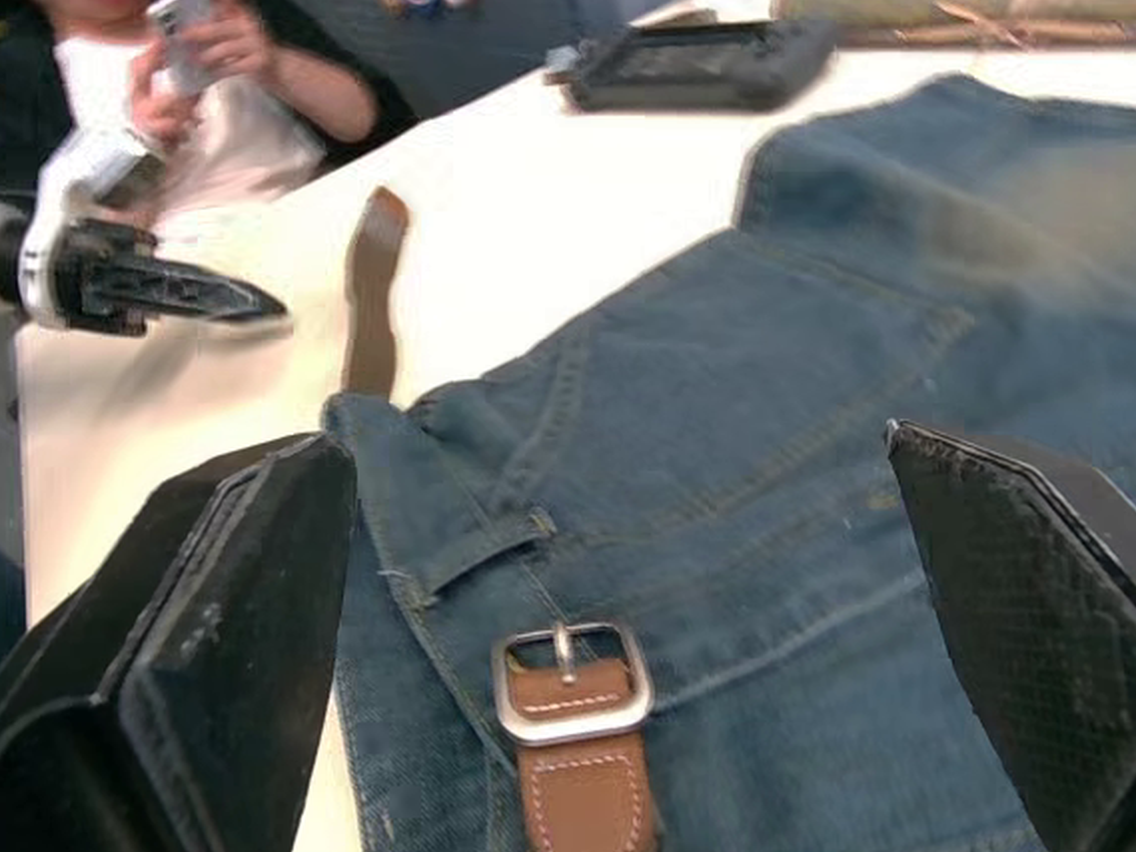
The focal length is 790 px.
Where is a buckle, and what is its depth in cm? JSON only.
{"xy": [534, 733], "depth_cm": 20.0}
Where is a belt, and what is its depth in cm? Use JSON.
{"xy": [573, 715], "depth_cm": 20.3}
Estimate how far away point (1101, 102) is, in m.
0.393
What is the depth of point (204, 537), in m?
0.067
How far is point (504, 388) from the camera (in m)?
0.355
